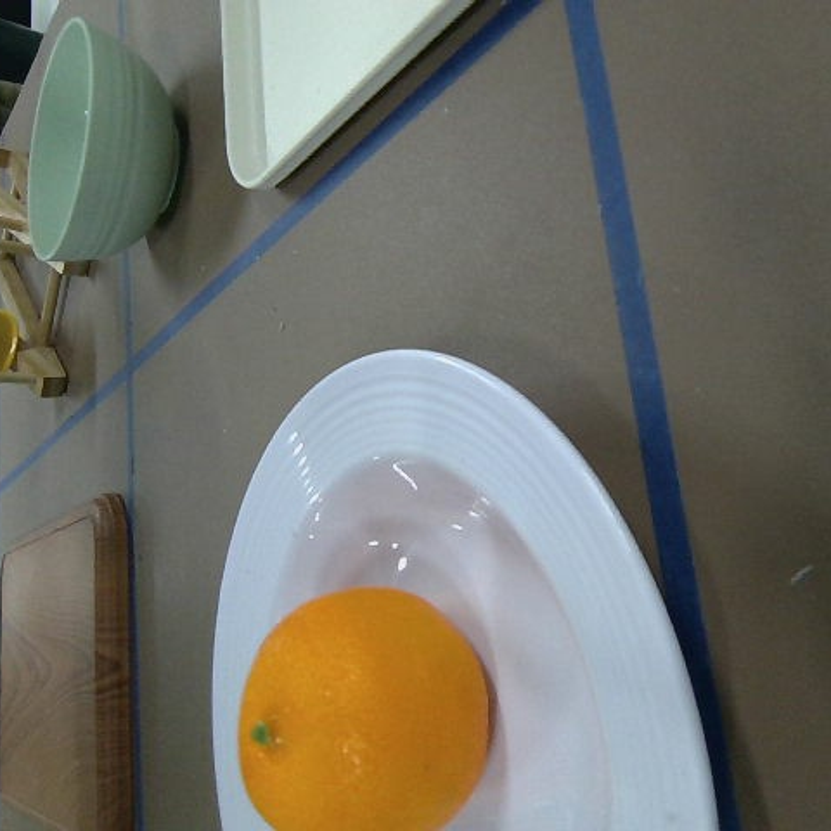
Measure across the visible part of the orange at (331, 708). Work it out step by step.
Real size ≈ 6.9 cm
Opposite edges: (241, 708), (492, 708)
Size in the image = 492 − 241 = 251 px
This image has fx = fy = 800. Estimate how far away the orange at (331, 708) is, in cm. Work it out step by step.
Distance = focal length × real size / size in the image = 800 × 6.9 / 251 = 22.0 cm
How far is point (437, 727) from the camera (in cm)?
20.8
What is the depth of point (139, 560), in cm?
47.6
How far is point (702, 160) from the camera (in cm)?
19.7
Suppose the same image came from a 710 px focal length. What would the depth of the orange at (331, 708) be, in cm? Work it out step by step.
Distance = focal length × real size / size in the image = 710 × 6.9 / 251 = 19.5 cm
